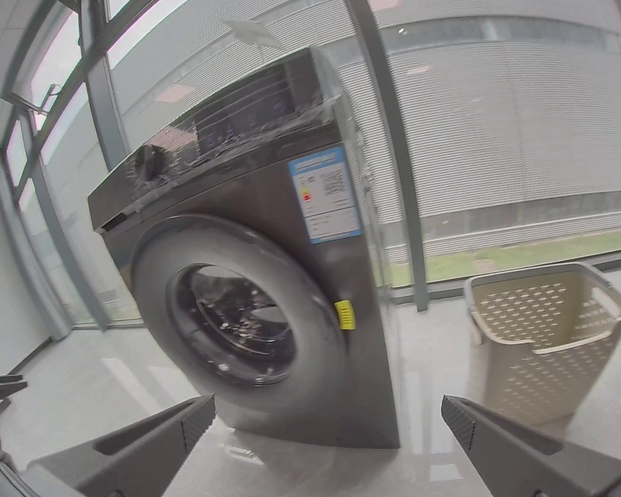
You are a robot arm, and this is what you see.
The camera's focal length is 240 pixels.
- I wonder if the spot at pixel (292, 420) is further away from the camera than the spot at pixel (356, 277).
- Yes
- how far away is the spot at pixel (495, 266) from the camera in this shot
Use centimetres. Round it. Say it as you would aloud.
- Ninety-seven centimetres
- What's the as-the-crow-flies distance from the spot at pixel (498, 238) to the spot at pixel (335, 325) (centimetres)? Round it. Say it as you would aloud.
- Ninety-nine centimetres
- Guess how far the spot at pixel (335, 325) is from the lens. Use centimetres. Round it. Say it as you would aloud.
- Thirty-seven centimetres
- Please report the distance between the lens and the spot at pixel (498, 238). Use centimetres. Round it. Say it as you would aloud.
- Ninety-one centimetres
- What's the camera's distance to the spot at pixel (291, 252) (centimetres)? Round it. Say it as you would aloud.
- Thirty-four centimetres
